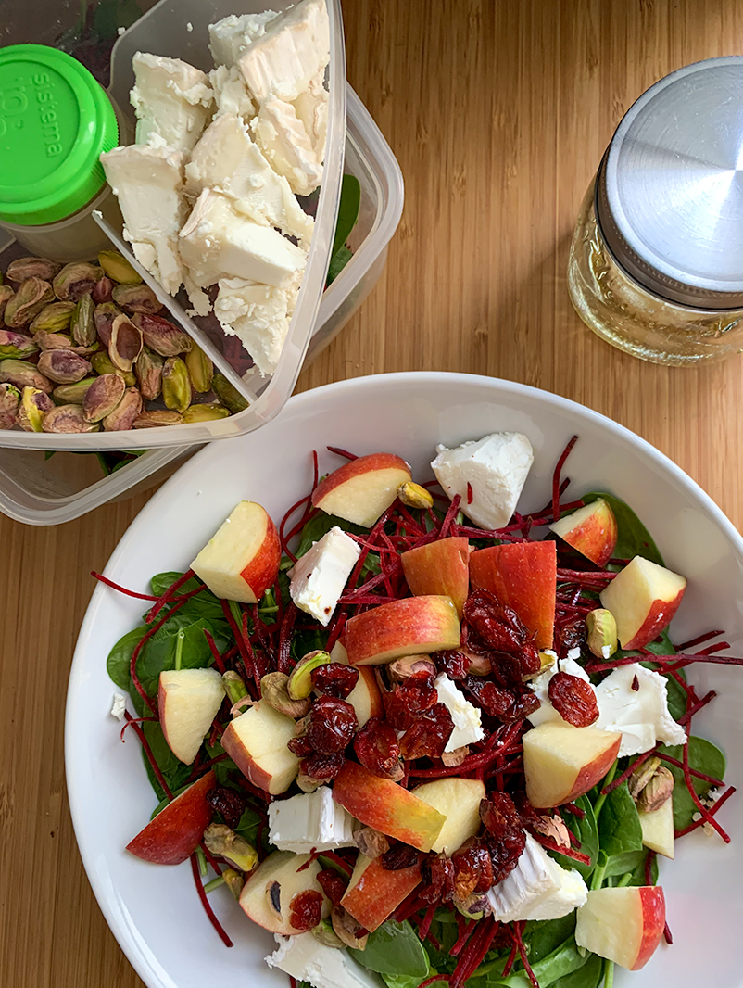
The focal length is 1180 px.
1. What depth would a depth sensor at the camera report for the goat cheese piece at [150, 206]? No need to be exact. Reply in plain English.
Approximately 34 cm.
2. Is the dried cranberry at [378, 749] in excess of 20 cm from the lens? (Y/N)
Y
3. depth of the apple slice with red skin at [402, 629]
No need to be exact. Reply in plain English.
36 cm, roughly.
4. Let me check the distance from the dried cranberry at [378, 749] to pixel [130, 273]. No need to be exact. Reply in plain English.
That's roughly 16 cm.
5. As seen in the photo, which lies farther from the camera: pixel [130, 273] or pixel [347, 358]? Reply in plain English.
I think pixel [347, 358].
